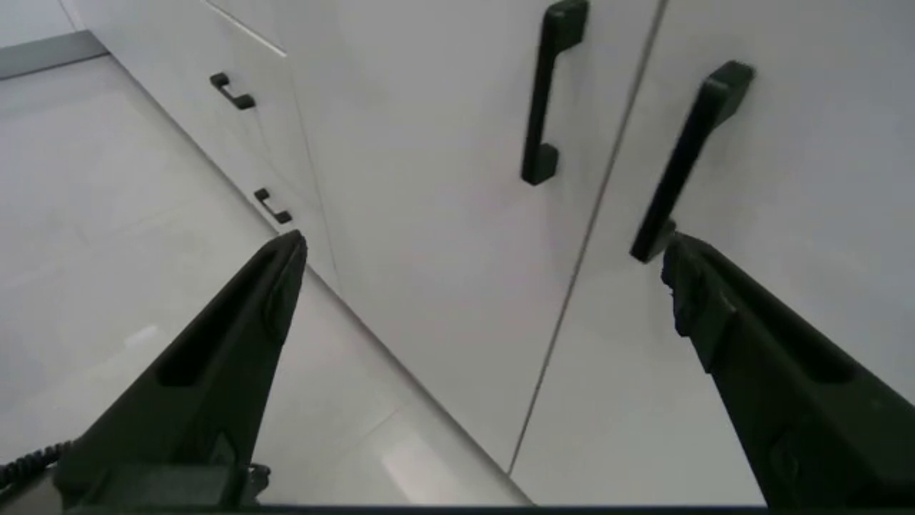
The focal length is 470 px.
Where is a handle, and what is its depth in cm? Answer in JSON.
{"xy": [725, 85], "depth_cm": 15.6}
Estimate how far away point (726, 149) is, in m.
0.187
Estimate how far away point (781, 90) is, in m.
0.162
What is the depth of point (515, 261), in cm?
35.2
